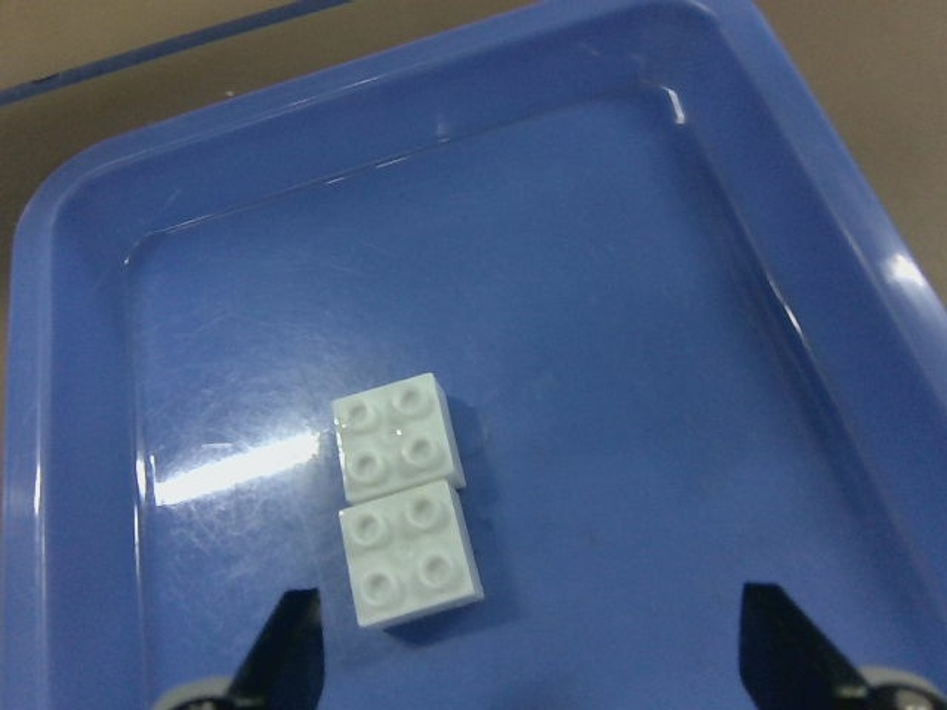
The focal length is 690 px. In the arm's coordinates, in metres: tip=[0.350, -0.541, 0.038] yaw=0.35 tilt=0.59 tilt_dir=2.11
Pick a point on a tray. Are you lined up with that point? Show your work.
Tray: at (594, 213)
Where the gripper would land: (536, 618)
Error right in the image ≈ 0.028 m
Error up in the image ≈ 0.131 m
Image right, in the arm's axes = (cos(yaw), sin(yaw)) = (cos(0.35), sin(0.35)) = (0.939, 0.343)
Image up, in the arm's axes = (-sin(yaw), cos(yaw)) = (-0.343, 0.939)
Move = error right · image right + error up · image up = 0.028 · (0.939, 0.343) + 0.131 · (-0.343, 0.939) = (-0.019, 0.133) m
Goal = tip + move = (0.350, -0.541) + (-0.019, 0.133) = (0.331, -0.408) m
Distance to move = √((-0.019)² + 0.133²) = 0.134 m
Lined up (within 0.02 m)? 0.134 ≥ 0.02, so no
